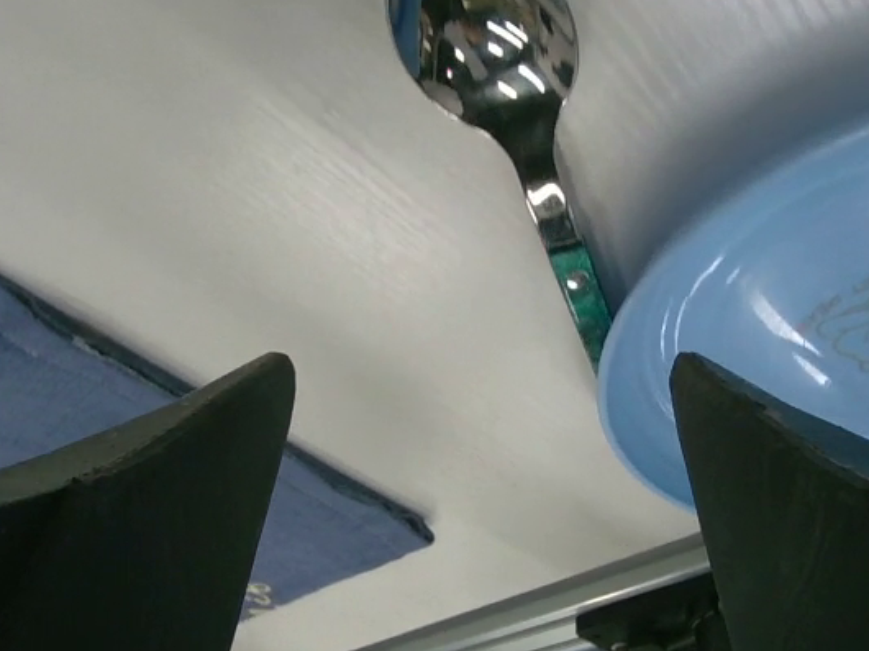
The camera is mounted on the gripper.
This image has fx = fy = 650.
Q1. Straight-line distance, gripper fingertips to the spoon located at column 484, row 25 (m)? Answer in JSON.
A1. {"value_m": 0.075}

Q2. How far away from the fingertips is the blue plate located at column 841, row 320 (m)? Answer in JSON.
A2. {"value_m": 0.136}

